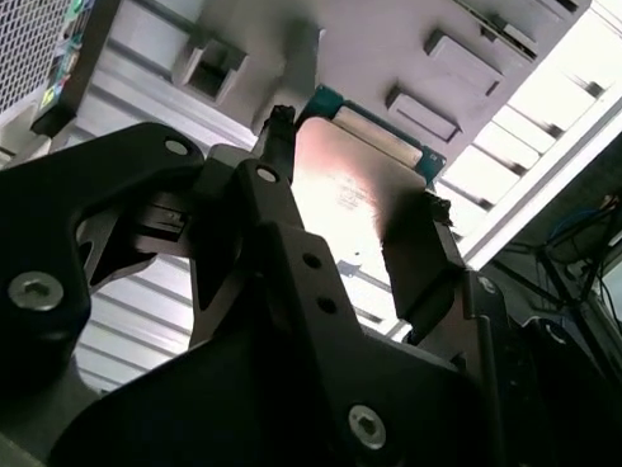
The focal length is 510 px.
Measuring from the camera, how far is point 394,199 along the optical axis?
0.149 meters

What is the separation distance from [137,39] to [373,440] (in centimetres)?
35.8

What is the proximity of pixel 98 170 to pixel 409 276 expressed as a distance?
0.084 metres

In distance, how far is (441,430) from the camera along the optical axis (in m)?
0.075

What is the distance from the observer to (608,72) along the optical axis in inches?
14.09

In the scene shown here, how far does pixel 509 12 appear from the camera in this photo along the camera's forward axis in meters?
0.328

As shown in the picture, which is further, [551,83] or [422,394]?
[551,83]

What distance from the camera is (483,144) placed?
394mm

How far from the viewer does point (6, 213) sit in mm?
73

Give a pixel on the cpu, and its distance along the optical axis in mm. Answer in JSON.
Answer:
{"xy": [347, 184], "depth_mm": 149}

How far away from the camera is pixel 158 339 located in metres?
0.531

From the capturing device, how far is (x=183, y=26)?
346 mm

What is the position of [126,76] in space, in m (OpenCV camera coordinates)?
(-0.137, -0.116, 0.369)

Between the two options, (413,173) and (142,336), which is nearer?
(413,173)

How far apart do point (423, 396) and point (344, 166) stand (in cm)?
8.0

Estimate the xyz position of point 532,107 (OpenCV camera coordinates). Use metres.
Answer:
(0.167, -0.095, 0.375)

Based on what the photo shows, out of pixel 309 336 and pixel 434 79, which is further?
pixel 434 79
